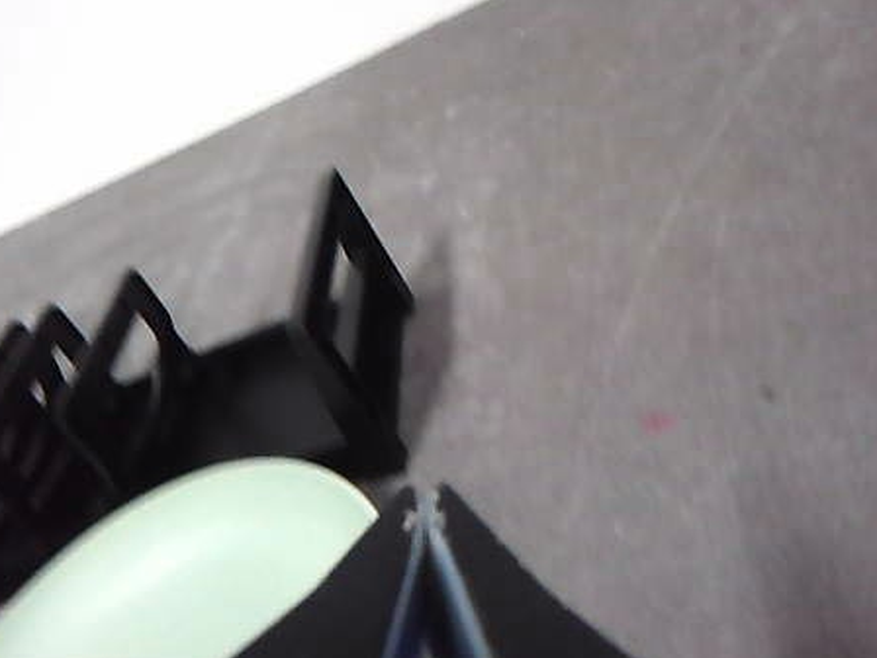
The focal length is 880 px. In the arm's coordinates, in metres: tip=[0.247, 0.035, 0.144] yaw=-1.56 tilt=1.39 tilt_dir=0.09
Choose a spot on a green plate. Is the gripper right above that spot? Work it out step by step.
Green plate: pixel (179, 582)
Where the gripper would land: below the image
Error right in the image ≈ -0.149 m
Error up in the image ≈ 0.131 m
Image right, in the arm's axes = (cos(yaw), sin(yaw)) = (cos(-1.56), sin(-1.56)) = (0.011, -1.000)
Image up, in the arm's axes = (-sin(yaw), cos(yaw)) = (1.000, 0.011)
Move = error right × image right + error up × image up = -0.149 × (0.011, -1.000) + 0.131 × (1.000, 0.011) = (0.129, 0.150) m
New position = tip + move = (0.247, 0.035) + (0.129, 0.150) = (0.376, 0.185) m
Distance to move = √(0.129² + 0.150²) = 0.198 m
Lined up (within 0.02 m)? 0.198 ≥ 0.02, so no
